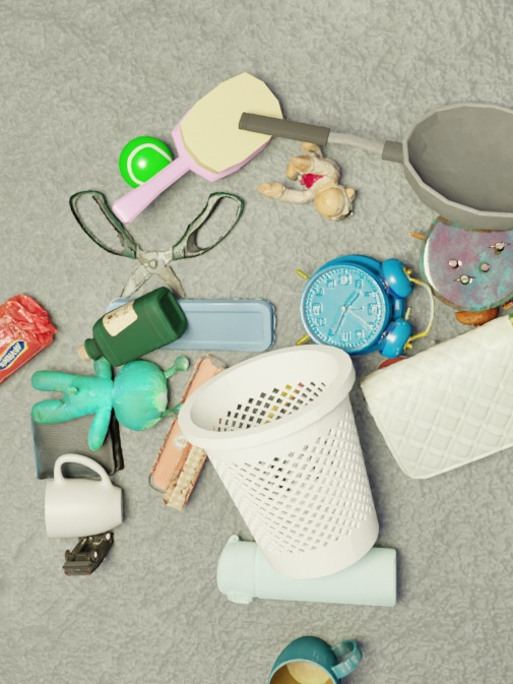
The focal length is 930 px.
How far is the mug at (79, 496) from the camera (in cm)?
114.3
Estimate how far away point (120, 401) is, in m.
1.090
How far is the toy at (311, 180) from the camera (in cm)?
107.3
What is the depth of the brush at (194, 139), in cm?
106.9
